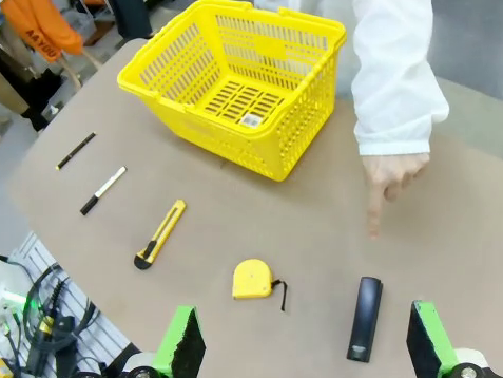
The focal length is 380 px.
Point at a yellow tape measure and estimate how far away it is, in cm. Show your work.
Position in the image: (254, 280)
Endpoints: (257, 298), (266, 263)
Span in the image = √((266 − 257)² + (298 − 263)²) = 36 px
True span ≈ 5.6 cm
Depth = focal length × true span / span in the image = 380 × 5.6 / 36 = 59.1 cm
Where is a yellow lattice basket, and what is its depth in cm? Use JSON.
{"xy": [282, 145], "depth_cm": 55.9}
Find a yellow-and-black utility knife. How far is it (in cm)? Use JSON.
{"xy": [160, 234], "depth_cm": 66.3}
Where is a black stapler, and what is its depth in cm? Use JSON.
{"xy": [365, 318], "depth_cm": 50.2}
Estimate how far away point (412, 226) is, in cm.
58.3
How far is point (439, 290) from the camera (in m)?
0.524
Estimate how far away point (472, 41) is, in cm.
195.8
